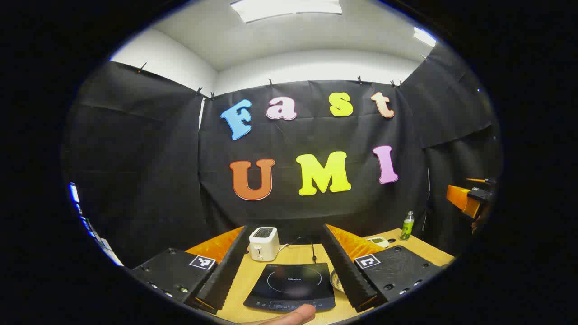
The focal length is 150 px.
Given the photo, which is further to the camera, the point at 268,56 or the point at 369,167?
the point at 268,56

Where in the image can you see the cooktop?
(291, 286)

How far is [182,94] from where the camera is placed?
765mm

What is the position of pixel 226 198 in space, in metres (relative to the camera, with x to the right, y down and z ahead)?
(-0.407, 0.254, 0.881)

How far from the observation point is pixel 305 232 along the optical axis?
0.823m

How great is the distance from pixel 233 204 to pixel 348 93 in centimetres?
129.3

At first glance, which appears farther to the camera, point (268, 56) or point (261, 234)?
point (268, 56)

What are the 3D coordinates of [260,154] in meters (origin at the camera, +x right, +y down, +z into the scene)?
(-0.176, -0.081, 0.943)

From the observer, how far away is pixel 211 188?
89.0 centimetres

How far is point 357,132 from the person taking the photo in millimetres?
916

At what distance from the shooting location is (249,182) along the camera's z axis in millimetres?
910

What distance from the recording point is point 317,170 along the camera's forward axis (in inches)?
35.84

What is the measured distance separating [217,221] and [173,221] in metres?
0.328

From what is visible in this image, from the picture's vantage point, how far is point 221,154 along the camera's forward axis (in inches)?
37.09

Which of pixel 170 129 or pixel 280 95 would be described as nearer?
pixel 170 129

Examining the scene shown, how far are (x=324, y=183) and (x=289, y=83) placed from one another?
36.62 inches

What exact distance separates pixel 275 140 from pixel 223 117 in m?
0.474

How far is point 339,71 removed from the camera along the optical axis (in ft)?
3.945
